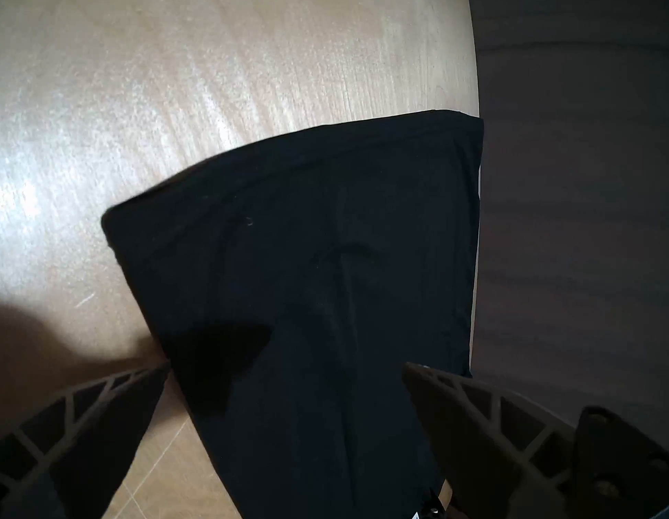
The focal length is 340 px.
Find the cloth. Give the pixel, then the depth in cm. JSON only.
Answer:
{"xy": [309, 249], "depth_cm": 18.6}

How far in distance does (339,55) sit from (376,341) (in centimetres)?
20.3

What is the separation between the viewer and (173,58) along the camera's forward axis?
0.362ft

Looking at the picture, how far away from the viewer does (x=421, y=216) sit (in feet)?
1.04

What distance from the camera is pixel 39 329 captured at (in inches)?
3.26

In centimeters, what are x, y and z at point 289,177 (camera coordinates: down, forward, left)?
(-4.2, 16.7, 2.2)

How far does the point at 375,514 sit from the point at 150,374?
1.140 ft

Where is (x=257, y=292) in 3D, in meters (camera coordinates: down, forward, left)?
(0.015, 0.157, 0.036)

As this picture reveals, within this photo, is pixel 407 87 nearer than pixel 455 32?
Yes

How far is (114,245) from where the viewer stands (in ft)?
0.33

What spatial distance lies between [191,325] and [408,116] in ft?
0.77

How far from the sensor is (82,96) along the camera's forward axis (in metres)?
0.09

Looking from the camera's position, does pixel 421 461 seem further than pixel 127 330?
Yes

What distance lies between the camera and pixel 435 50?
323 millimetres

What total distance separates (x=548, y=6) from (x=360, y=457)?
1069 millimetres

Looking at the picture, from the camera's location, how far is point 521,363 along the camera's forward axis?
1159 mm

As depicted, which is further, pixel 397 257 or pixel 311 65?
pixel 397 257

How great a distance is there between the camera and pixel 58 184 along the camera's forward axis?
0.09 m
